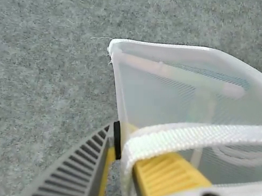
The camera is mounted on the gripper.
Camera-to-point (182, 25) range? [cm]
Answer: 29.0
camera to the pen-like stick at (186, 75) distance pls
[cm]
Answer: 27.4
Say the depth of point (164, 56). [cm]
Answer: 27.8
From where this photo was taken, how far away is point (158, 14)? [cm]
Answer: 28.6
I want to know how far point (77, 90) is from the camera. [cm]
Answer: 27.4
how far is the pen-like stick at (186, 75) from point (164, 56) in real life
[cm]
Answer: 3.4
